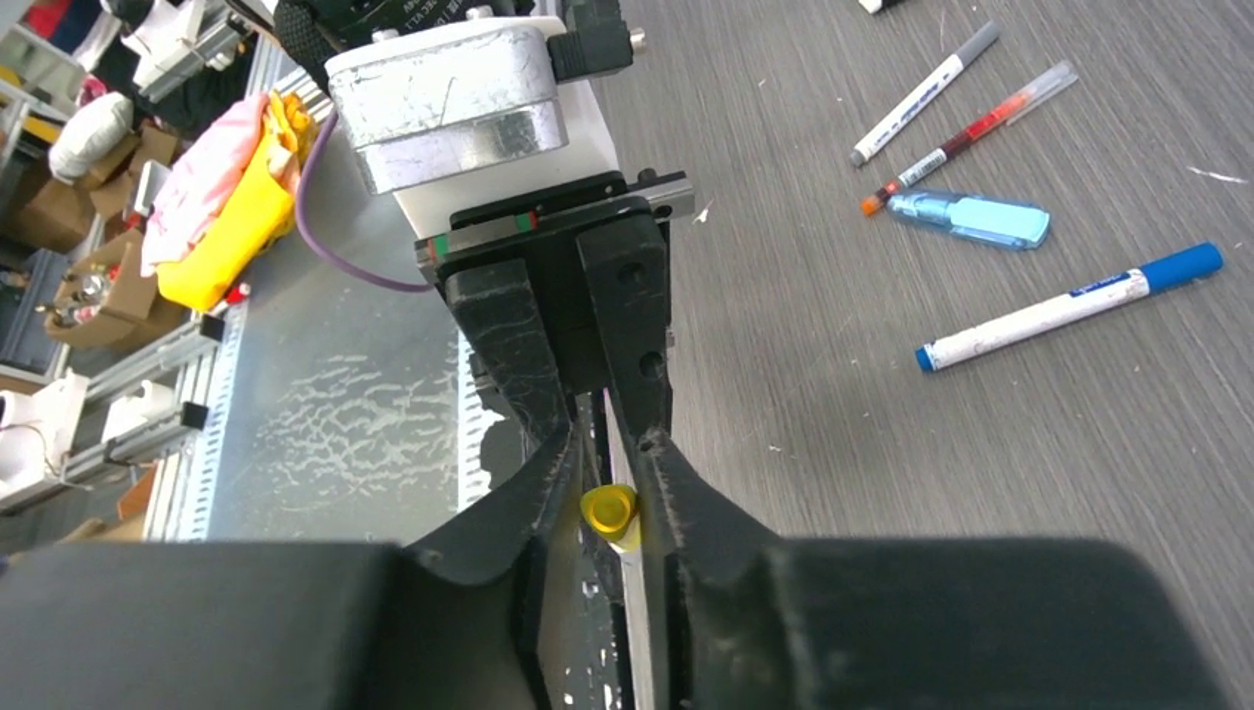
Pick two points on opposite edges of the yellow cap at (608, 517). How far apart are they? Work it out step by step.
Real size ≈ 1.3 cm
Edges: (608, 485), (608, 540)
Size in pixels = 540 − 485 = 55 px
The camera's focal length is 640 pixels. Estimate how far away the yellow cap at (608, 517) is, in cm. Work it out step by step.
Depth = focal length × real size / size in pixels = 640 × 1.3 / 55 = 15.1 cm
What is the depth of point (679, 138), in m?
0.526
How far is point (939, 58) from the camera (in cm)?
43.3
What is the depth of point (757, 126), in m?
0.490
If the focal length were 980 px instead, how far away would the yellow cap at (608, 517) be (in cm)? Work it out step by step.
Depth = focal length × real size / size in pixels = 980 × 1.3 / 55 = 23.2 cm
